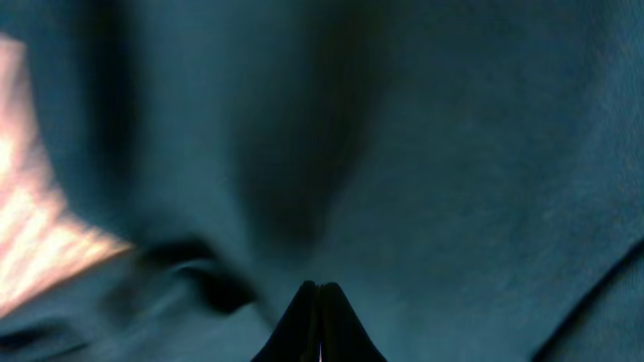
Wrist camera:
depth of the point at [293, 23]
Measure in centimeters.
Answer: That's 7.5 cm.
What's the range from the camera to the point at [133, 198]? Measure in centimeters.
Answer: It's roughly 10.6 cm from the lens.
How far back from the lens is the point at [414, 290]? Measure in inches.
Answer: The depth is 4.3 in.
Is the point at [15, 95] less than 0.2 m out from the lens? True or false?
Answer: true
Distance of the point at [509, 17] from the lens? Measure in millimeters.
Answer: 69 mm from the camera.
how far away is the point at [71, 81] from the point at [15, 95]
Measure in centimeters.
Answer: About 1.8 cm, straight-line.
